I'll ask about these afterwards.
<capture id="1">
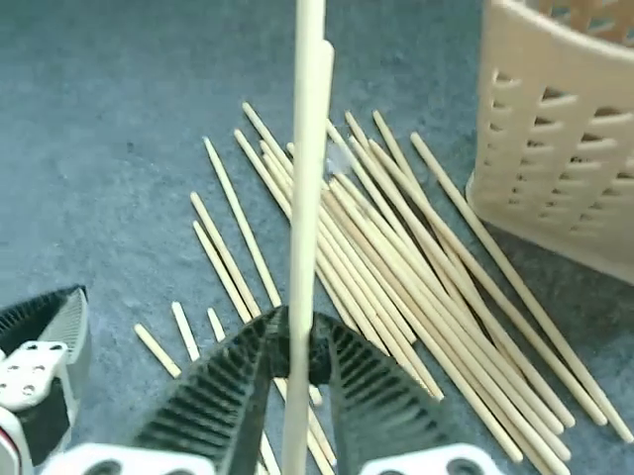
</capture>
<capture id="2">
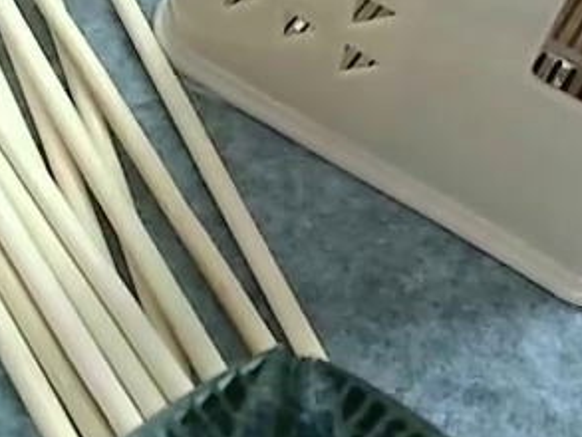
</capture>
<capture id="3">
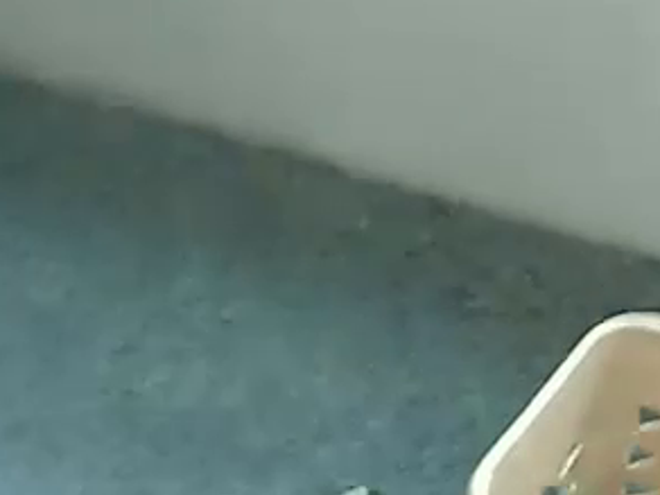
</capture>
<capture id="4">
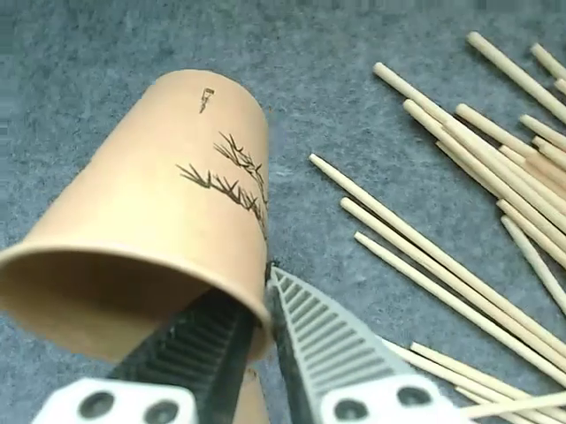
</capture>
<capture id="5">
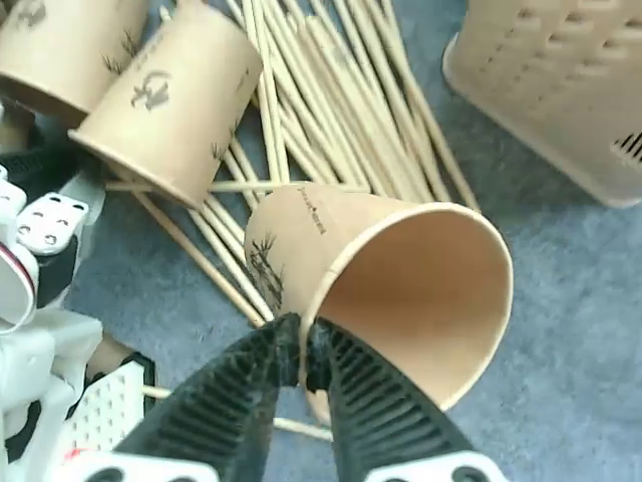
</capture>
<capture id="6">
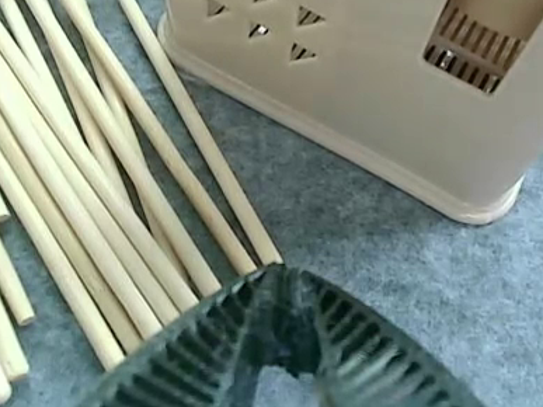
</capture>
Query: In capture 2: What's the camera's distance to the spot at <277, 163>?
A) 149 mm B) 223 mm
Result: B
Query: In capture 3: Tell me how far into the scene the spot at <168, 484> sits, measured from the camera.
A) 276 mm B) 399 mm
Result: B
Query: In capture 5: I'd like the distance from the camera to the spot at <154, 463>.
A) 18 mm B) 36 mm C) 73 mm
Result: C
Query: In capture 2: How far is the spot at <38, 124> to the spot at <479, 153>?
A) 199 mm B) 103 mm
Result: B
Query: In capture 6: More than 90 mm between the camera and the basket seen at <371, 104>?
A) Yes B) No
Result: A
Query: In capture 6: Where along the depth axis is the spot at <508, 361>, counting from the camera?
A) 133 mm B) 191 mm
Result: B
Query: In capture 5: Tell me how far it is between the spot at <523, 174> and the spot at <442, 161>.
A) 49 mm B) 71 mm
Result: A
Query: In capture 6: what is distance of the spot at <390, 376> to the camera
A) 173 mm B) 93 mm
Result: B
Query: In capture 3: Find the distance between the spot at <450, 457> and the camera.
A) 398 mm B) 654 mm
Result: A
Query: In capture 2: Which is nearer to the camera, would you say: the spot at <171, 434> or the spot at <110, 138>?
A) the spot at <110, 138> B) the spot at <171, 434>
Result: B
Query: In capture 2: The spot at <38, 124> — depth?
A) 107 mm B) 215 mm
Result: B
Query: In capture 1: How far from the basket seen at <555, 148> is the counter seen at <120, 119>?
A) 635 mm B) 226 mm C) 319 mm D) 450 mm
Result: C
